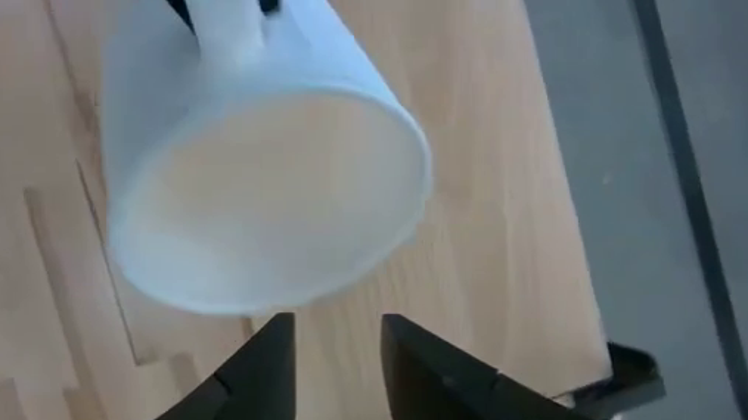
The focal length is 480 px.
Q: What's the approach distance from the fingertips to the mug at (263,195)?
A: roughly 2.0 inches
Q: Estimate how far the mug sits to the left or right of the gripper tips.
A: left by 0.9 inches
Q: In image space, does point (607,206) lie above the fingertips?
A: yes
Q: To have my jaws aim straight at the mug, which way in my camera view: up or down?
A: up
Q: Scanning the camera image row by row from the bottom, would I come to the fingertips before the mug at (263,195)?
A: yes
